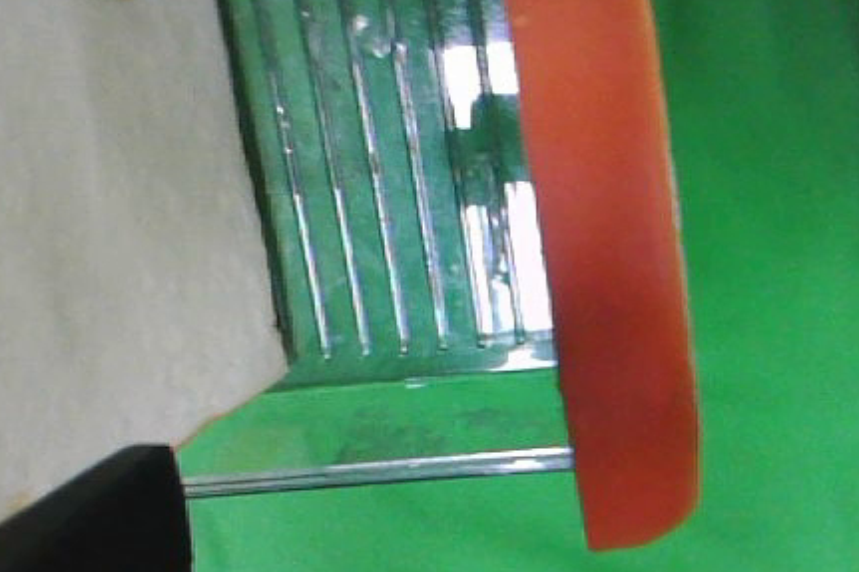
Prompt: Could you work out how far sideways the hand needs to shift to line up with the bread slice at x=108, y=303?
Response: left: 0.093 meters

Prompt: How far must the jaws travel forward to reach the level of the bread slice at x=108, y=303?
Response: 0.082 meters

